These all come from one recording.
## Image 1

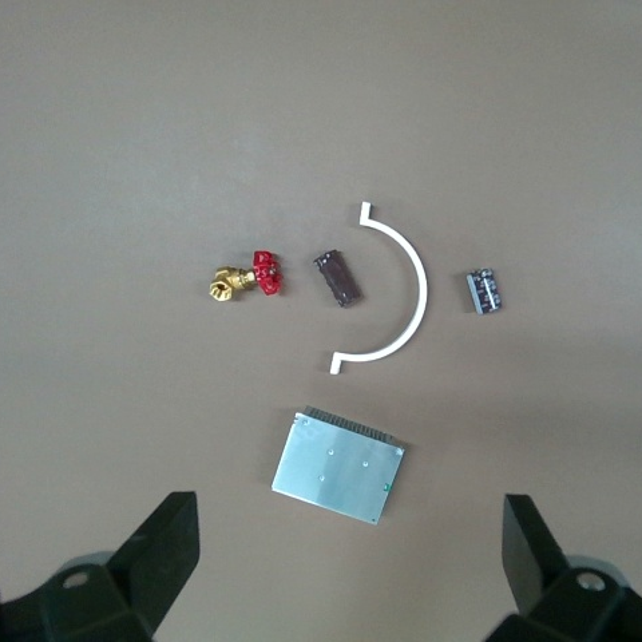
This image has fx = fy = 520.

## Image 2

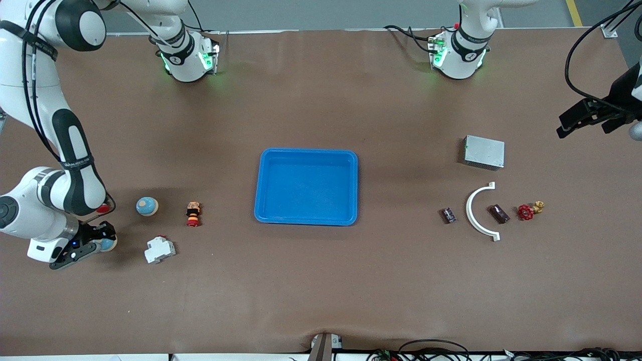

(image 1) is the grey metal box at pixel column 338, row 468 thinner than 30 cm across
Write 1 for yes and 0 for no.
1
